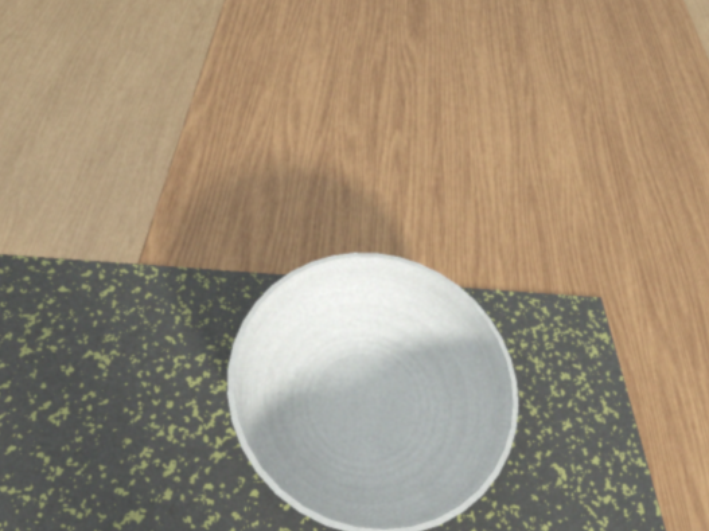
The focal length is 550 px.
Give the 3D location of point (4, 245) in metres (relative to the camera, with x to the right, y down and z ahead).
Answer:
(-0.665, -0.037, 1.083)

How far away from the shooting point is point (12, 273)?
355 mm

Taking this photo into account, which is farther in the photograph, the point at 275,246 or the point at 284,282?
the point at 275,246

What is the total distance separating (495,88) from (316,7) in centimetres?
19.6

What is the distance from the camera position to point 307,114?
475mm

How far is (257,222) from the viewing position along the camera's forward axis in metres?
0.408

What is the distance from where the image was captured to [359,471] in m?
0.317

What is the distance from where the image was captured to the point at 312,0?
0.563m

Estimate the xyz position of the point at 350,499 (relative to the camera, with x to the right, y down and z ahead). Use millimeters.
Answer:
(-2, 128, 296)

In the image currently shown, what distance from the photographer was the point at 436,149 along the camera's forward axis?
0.480 metres

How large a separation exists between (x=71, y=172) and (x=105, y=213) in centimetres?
12.9

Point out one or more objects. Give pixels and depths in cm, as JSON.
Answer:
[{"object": "bowl", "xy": [373, 394], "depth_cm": 34.5}]

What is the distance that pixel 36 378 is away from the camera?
0.323 m

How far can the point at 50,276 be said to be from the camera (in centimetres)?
35.8

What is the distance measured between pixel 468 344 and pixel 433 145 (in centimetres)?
20.7

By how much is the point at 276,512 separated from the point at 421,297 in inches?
6.12
